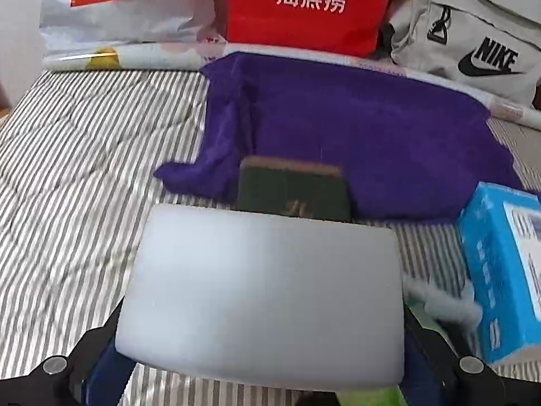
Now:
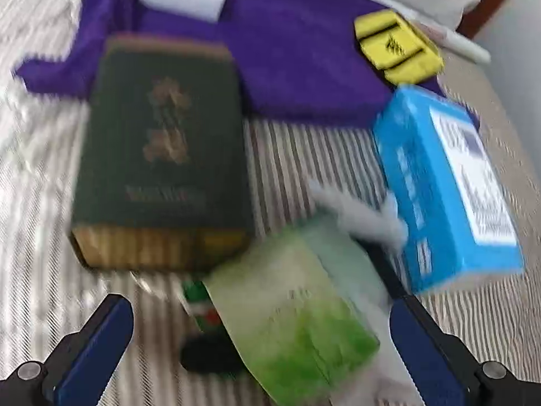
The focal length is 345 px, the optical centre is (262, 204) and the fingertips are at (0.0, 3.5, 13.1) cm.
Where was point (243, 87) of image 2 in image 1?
[349, 191]
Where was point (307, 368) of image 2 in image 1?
out of view
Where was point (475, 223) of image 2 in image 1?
[538, 303]
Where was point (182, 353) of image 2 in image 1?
out of view
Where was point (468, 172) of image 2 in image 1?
[534, 257]
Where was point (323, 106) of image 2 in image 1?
[416, 206]
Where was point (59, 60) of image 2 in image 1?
[189, 162]
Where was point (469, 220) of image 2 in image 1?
[532, 301]
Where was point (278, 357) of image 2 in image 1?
out of view
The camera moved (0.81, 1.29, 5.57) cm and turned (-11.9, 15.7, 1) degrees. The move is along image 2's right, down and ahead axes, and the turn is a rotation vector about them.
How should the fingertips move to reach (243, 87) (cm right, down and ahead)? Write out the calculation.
In image 1: (349, 191)
Lens distortion: too large to triangulate
Estimated depth ~ 22.2 cm
Right of the camera ~ -1.3 cm
Down from the camera ~ -7.9 cm
From the fingertips = (right, down, depth) - fingertips = (-1.3, -7.9, 22.2) - (0.0, 3.5, 13.1) = (-1.3, -11.4, 9.1) cm
Between the fingers? no
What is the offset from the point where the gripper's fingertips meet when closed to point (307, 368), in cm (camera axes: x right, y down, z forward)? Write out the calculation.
In image 1: out of view, so can't triangulate
Estimated depth ~ 13.8 cm
Right of the camera ~ 2.0 cm
Down from the camera ~ 7.2 cm
From the fingertips = (right, down, depth) - fingertips = (2.0, 7.2, 13.8) - (0.0, 3.5, 13.1) = (2.0, 3.7, 0.7) cm
Between the fingers? no
